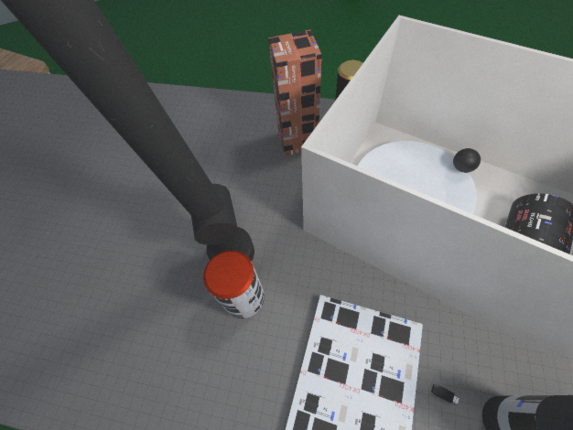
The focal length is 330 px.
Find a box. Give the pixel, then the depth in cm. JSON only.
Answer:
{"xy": [296, 87], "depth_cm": 52.1}

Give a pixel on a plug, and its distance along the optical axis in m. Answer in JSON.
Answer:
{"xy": [444, 393], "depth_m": 0.438}

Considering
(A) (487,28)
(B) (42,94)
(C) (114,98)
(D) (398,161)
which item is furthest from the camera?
(A) (487,28)

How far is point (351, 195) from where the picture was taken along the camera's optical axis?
40.9 cm

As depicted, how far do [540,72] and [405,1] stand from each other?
6.280ft

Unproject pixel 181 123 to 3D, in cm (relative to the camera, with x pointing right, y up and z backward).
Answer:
(-23.5, 20.5, -72.5)

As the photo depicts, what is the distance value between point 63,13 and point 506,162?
67.1 cm

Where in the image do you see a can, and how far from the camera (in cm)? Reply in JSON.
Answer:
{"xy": [234, 284], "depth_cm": 40.9}

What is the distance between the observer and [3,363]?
19.47 inches

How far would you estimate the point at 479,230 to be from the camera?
334 millimetres

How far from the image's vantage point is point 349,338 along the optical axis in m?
0.47

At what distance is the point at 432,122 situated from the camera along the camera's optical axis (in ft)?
2.01

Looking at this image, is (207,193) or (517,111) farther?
(517,111)

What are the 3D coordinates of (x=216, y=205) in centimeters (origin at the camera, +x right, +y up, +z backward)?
(-8.7, 1.2, -40.2)

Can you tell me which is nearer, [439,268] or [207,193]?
[207,193]

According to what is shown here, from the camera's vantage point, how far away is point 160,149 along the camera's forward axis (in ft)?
0.96

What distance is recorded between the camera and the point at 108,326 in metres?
0.51

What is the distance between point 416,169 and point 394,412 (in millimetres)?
407

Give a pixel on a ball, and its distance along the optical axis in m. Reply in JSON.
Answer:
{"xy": [467, 160], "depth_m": 0.558}

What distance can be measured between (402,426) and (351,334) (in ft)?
0.41

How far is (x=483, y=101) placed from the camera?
20.94 inches
